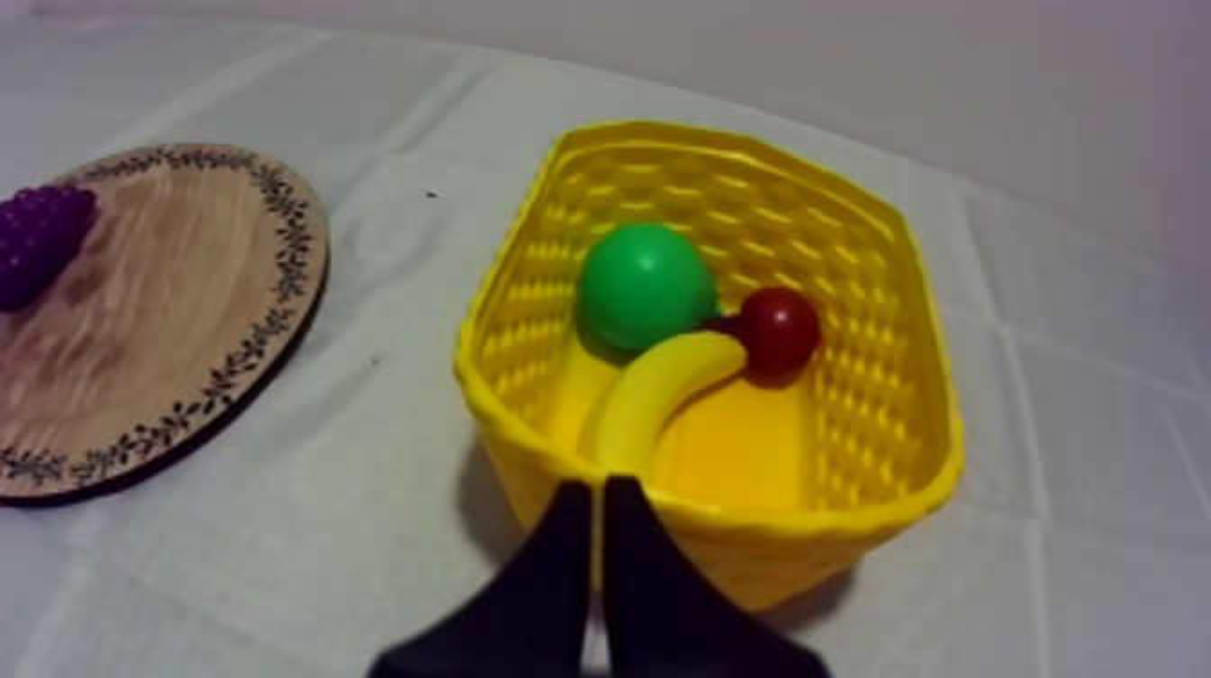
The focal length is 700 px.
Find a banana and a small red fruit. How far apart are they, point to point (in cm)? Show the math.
Banana: at (658, 395), depth ≈ 31.5 cm
Small red fruit: at (779, 330), depth ≈ 35.0 cm
Difference in the image plane ≈ 7.0 cm
Depth difference = 35.0 - 31.5 = 3.5 cm
Straight-line distance = sqrt(difference in the image plane^2 + depth difference^2) = sqrt(7.0^2 + 3.5^2) = 7.8 cm
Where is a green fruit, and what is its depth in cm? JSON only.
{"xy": [646, 285], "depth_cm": 33.5}
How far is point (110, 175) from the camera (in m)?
0.403
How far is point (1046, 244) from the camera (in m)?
0.554
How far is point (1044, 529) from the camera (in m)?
0.328
